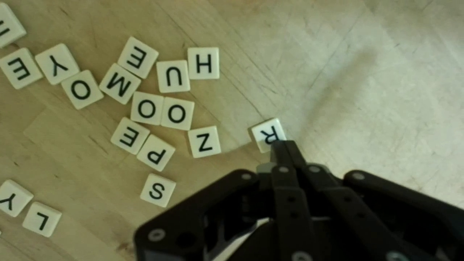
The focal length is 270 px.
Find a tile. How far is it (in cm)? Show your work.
Location: (20, 68)
Opposite edges: (6, 76), (34, 61)
Size in the image = sqrt((34 - 6)**2 + (76 - 61)**2) = 32 px
Real size ~ 1.9 cm
Depth = focal length * real size / size in the image = 270 * 1.9 / 32 = 16.0 cm
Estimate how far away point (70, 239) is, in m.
0.183
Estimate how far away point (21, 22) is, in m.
0.155
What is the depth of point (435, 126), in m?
0.184
